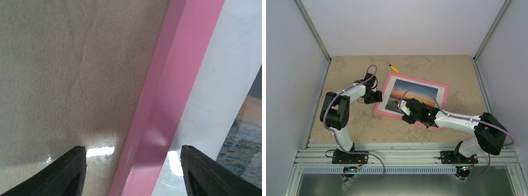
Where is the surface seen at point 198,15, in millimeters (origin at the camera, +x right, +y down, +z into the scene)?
(33, -41, 79)

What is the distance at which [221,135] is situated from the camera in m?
0.123

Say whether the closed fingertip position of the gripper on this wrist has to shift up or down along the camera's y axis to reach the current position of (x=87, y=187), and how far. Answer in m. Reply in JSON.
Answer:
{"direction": "down", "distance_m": 0.027}

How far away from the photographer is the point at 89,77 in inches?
3.55

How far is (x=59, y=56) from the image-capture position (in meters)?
0.084

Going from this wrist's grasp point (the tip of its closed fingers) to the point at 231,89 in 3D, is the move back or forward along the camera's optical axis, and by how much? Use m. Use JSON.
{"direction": "forward", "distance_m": 0.020}

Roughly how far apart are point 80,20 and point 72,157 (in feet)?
0.226

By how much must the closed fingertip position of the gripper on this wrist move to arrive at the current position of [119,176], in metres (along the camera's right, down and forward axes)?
(-0.010, 0.017, 0.009)

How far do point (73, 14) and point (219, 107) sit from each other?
0.112 meters

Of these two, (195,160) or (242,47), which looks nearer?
(195,160)

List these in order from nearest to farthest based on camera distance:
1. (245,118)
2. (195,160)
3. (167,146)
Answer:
1. (195,160)
2. (167,146)
3. (245,118)

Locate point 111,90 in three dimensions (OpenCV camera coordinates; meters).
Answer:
(-0.012, -0.005, 0.095)

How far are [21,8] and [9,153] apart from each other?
7.8cm

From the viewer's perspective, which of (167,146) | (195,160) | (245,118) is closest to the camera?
(195,160)

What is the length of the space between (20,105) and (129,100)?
6.1 cm

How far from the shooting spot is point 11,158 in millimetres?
91

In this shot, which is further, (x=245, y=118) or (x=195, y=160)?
(x=245, y=118)

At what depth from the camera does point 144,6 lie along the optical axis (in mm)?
88

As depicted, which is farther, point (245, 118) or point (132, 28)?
point (245, 118)

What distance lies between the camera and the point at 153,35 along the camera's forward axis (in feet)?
0.305

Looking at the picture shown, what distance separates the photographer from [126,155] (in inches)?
3.99

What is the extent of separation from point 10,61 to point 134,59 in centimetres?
6.4

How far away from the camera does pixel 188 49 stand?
0.082 meters

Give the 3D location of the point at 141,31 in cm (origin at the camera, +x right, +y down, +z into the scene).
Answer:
(0.5, -3.8, 9.1)

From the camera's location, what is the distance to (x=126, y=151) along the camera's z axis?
0.102 metres

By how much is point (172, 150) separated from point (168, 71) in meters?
0.064

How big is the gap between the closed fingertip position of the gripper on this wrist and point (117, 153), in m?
0.016
